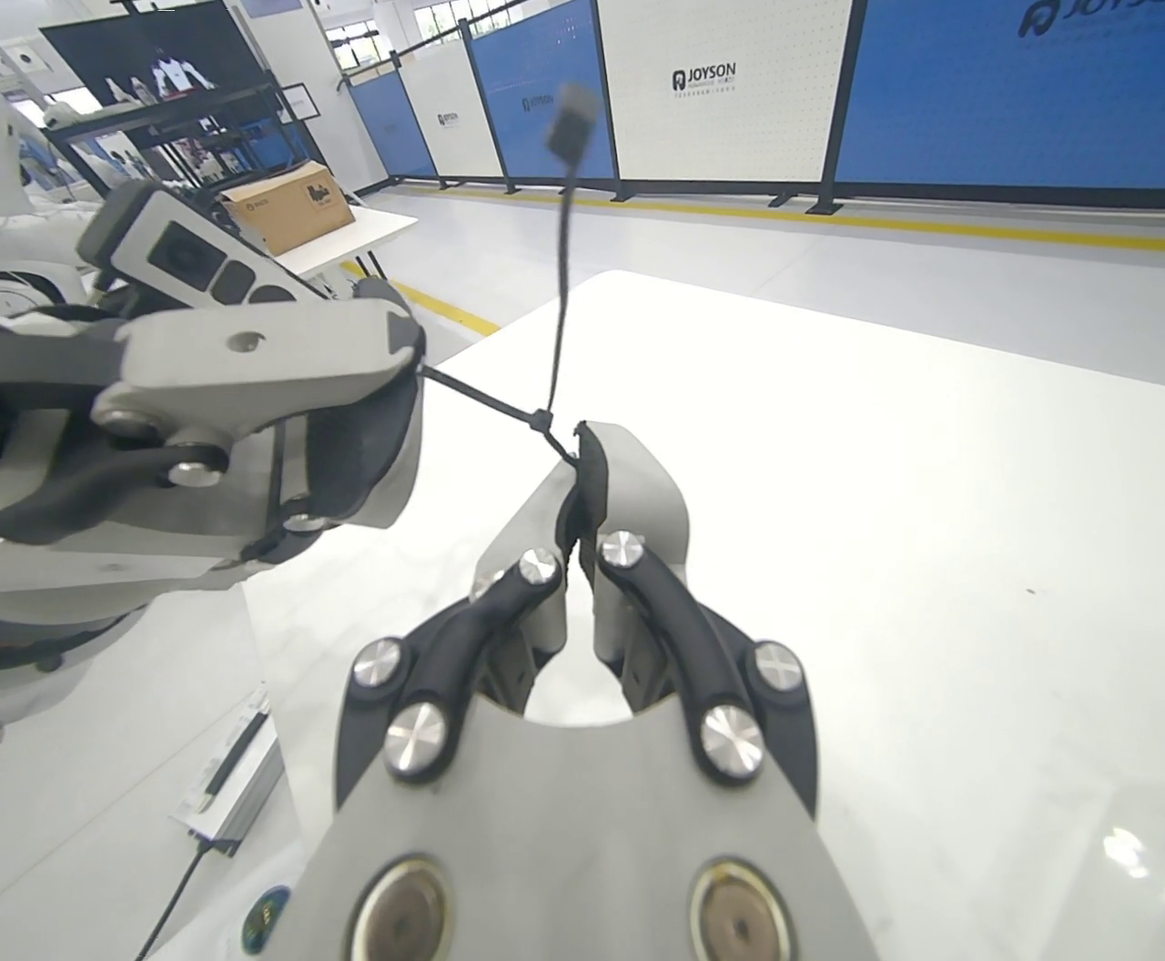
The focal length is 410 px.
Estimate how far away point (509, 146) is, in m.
3.243
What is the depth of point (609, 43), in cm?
227.4
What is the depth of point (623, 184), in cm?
280.3
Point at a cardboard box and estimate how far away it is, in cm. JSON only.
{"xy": [301, 205], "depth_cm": 142.3}
